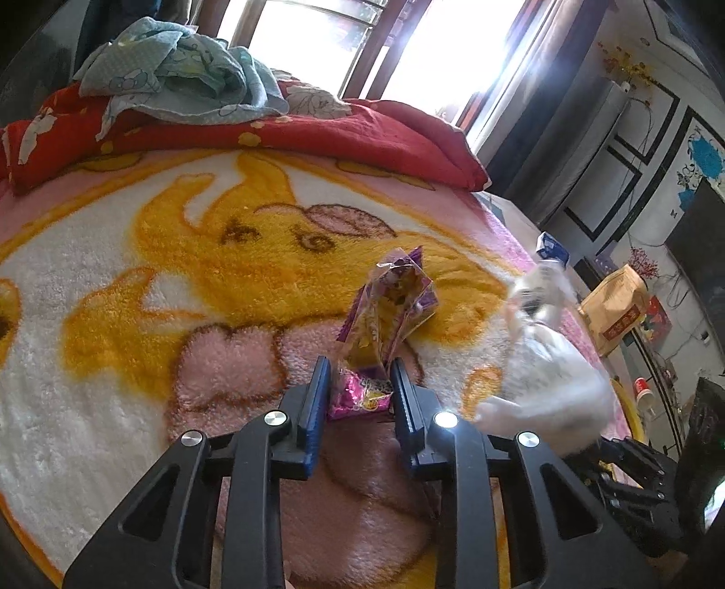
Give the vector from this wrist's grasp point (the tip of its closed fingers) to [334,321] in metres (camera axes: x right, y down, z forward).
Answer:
(-0.015, -0.022, 0.027)

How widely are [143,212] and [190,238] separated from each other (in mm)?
54

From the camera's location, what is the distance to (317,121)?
28.9 cm

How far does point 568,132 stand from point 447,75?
3.570 feet

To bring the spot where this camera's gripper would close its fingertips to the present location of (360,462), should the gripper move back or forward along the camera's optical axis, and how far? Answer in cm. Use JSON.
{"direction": "back", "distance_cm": 2.1}

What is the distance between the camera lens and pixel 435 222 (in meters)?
0.303

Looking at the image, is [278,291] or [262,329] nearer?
[262,329]

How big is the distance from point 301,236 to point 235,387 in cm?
12.0

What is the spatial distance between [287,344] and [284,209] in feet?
0.402

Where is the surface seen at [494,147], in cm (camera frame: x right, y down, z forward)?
(86.6, -98.1, 147.1)

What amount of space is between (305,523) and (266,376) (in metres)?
0.069

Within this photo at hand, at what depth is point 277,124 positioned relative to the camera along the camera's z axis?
261 mm

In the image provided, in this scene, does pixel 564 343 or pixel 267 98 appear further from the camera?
pixel 267 98

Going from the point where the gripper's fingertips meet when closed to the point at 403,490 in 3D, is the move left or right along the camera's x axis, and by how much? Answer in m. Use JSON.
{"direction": "right", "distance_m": 0.020}

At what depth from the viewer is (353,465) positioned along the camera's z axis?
0.354 ft

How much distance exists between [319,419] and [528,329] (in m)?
0.159

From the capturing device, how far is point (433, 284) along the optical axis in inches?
8.72

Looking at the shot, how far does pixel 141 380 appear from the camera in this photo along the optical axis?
0.304 feet

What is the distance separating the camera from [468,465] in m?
0.058

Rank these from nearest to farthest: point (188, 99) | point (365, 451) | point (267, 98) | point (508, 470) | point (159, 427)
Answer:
1. point (508, 470)
2. point (159, 427)
3. point (365, 451)
4. point (188, 99)
5. point (267, 98)

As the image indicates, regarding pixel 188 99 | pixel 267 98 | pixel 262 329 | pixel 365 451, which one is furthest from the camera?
pixel 267 98

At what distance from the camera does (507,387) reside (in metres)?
0.162

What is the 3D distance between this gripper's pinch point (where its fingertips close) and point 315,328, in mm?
36

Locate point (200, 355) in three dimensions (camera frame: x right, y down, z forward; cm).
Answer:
(-7.5, 2.7, 11.3)

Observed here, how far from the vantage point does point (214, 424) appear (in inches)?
3.81

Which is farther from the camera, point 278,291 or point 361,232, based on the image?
point 361,232

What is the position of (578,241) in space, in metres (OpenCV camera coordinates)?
(1.873, -0.486, 1.819)
